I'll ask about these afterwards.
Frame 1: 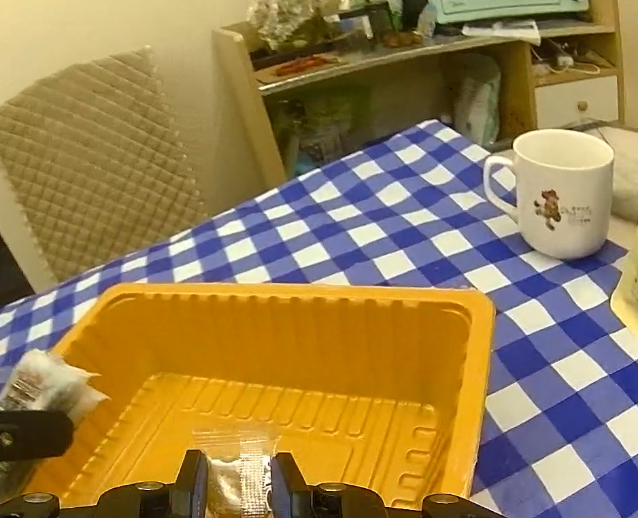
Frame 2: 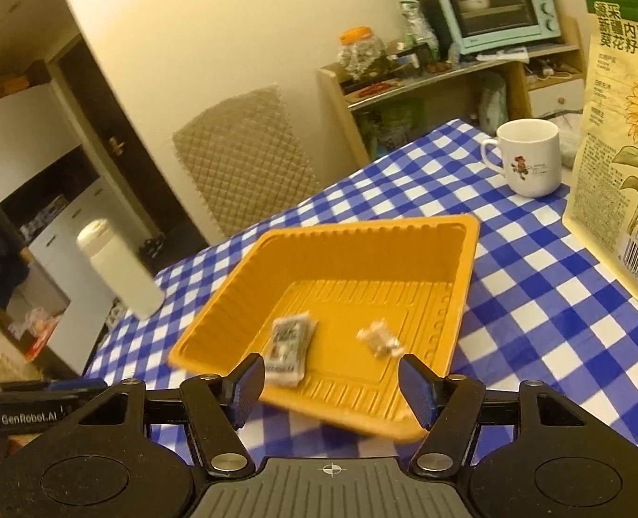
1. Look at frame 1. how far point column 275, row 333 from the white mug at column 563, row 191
9.2in
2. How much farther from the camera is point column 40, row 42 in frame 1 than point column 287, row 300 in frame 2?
23.9in
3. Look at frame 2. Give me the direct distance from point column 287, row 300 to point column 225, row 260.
8.0in
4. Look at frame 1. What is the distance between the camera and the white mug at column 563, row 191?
13.6in
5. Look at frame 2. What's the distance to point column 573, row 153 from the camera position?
15.4in
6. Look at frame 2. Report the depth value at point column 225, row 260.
23.2in
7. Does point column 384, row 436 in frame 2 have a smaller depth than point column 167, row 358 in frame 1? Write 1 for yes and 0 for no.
1
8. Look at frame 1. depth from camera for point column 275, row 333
12.4in
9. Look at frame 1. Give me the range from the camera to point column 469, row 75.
46.2in
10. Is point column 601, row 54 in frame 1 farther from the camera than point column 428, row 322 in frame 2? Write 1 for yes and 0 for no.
1
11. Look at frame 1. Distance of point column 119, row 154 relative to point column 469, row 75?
33.8in
